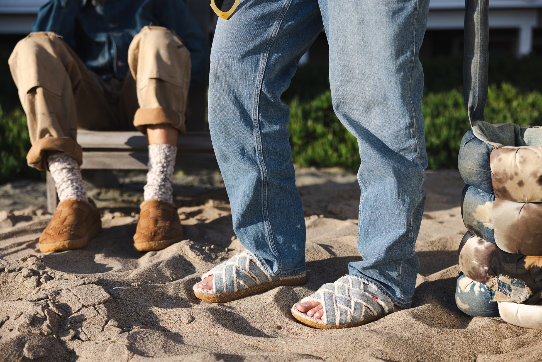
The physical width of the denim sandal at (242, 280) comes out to 0.1 metres.
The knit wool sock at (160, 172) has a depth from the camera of 1.6 metres.
